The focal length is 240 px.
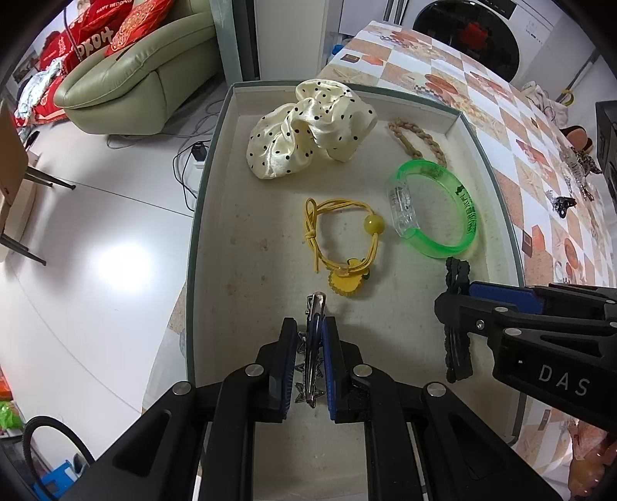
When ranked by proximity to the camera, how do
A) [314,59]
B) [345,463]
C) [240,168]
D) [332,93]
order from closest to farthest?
[345,463] < [332,93] < [240,168] < [314,59]

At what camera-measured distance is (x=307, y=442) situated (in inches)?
4.47

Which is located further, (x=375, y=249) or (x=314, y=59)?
(x=314, y=59)

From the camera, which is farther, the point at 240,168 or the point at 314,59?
the point at 314,59

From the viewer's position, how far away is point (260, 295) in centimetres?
13.6

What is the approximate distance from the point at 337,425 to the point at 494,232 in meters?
0.181

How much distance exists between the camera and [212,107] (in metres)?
0.889

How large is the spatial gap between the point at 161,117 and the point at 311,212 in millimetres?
897

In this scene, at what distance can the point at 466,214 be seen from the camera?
0.157 metres

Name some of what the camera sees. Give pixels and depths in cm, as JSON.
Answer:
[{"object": "silver star clip", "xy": [313, 347], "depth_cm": 12.4}, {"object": "tray", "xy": [216, 162], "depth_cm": 13.3}]

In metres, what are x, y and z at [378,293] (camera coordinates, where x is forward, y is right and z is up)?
(0.140, 0.041, -0.018)

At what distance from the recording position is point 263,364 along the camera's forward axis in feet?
0.281

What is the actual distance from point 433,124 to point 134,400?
1.064 m

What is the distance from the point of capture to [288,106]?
0.486 ft

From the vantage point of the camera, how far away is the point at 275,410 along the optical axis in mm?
66

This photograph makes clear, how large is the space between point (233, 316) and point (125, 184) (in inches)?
42.36

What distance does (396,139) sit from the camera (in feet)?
0.586

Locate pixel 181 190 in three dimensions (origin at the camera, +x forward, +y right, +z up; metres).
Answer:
(0.776, -0.489, 0.274)
